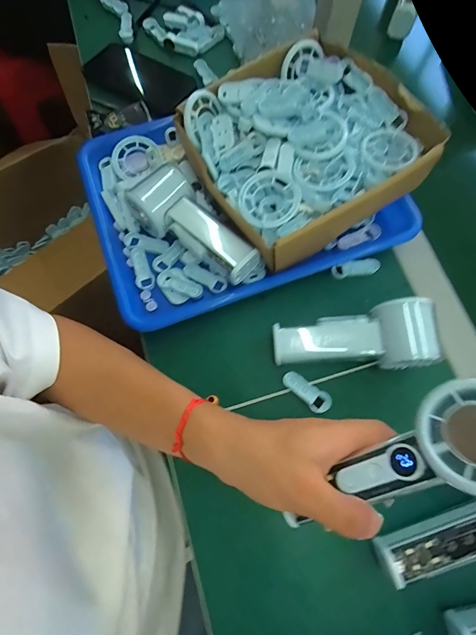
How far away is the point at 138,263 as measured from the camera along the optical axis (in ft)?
1.234

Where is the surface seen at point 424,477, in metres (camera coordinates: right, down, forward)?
(0.106, 0.091, 0.195)

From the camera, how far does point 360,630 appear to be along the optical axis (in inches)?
11.39

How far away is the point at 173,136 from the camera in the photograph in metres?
0.415

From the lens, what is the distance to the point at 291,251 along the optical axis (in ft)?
1.091

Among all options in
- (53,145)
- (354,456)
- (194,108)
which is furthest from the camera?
(53,145)

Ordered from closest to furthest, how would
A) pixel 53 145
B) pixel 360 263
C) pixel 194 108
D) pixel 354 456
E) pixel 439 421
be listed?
pixel 439 421 → pixel 354 456 → pixel 194 108 → pixel 360 263 → pixel 53 145

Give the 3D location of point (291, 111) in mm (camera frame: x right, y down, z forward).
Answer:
(53, -203, 337)

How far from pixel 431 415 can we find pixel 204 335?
0.804 feet

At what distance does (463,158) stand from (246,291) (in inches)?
25.55

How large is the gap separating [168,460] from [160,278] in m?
0.183

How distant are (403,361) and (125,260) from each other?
296 mm

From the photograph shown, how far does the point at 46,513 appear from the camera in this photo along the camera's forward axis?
0.787 ft

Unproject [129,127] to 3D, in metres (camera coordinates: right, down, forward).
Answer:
(-0.129, -0.225, 0.404)

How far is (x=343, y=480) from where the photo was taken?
20.8 centimetres

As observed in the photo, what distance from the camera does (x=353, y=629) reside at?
11.48 inches

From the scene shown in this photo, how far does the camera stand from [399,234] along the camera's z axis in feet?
1.219

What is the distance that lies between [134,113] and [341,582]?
54.0cm

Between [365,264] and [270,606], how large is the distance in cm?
34.6

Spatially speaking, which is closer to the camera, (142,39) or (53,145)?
(142,39)

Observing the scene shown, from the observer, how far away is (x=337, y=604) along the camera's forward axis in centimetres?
29.9

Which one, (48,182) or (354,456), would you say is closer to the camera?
(354,456)

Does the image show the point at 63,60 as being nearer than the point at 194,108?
No
